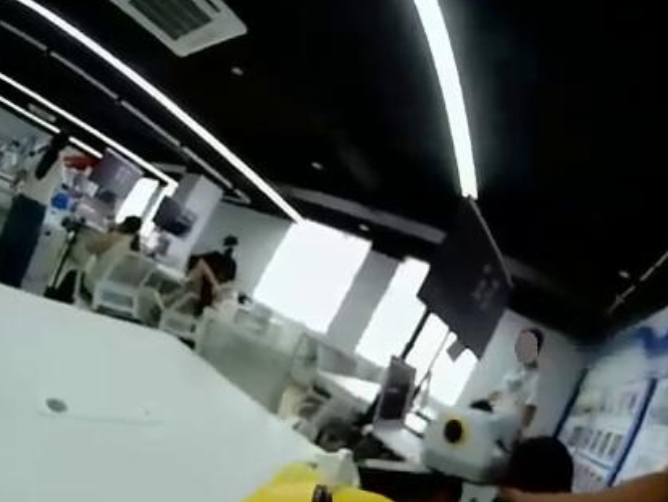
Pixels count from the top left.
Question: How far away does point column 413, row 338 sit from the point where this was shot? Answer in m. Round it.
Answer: I'd estimate 1.12 meters.

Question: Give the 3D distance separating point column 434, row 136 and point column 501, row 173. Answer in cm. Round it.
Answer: Estimated: 65 centimeters.

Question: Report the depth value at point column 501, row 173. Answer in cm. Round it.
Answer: I'd say 266 centimeters.

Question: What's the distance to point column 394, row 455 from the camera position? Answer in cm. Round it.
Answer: Its depth is about 81 centimeters.

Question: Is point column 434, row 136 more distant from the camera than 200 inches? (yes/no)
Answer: No.

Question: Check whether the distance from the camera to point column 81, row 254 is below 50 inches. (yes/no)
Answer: No.

